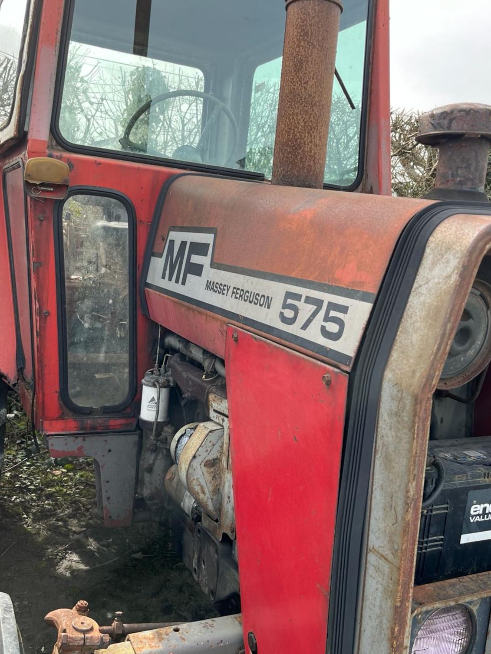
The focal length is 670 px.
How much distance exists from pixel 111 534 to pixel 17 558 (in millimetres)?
443

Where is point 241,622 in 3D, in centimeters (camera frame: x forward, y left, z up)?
(160, 1, -71)

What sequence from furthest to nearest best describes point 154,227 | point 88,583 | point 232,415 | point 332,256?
1. point 88,583
2. point 154,227
3. point 232,415
4. point 332,256

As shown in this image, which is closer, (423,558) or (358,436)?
(358,436)

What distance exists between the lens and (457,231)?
1.10 m

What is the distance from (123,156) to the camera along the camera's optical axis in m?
2.25

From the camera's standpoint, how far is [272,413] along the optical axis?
4.70 ft

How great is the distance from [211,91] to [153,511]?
5.22ft

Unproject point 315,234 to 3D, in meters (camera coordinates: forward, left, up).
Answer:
(1.45, -0.15, 0.20)

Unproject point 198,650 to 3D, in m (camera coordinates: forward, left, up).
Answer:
(1.53, 0.11, -0.75)

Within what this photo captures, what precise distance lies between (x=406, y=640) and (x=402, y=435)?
36cm

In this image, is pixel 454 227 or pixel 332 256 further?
pixel 332 256

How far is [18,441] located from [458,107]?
3.37 m

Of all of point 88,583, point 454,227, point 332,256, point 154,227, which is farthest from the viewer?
point 88,583

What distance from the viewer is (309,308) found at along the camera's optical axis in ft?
4.49

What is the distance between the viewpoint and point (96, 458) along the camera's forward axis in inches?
94.8

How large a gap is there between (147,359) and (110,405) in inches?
8.3

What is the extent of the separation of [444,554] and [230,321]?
28.6 inches

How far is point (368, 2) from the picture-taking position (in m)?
2.55

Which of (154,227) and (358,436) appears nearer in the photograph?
(358,436)

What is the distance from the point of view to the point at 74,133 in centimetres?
220

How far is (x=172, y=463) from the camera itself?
2.36m

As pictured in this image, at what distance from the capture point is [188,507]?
80.9 inches
